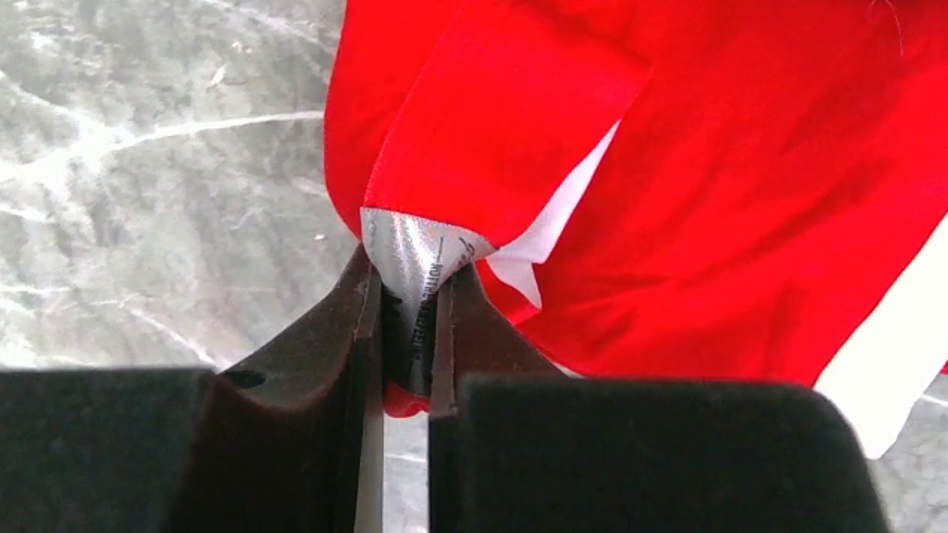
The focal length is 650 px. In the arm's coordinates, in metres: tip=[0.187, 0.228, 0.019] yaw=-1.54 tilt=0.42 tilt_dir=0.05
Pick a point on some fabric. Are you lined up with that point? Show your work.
Fabric: pixel (732, 121)
Spot straight below the gripper: (420, 233)
Offset right in the picture ~ 0.065 m
Offset up in the picture ~ 0.035 m
Picture right, in the arm's axes = (cos(yaw), sin(yaw)) = (cos(-1.54), sin(-1.54)) = (0.031, -1.000)
Picture up, in the arm's axes = (-sin(yaw), cos(yaw)) = (1.000, 0.031)
Move = offset right * picture right + offset up * picture up = 0.065 * (0.031, -1.000) + 0.035 * (1.000, 0.031) = (0.037, -0.064) m
Goal = tip + move = (0.187, 0.228) + (0.037, -0.064) = (0.224, 0.164) m
Length of the move = sqrt(0.037**2 + (-0.064)**2) = 0.074 m
Lined up (within 0.02 m)? 0.074 >= 0.02, so no
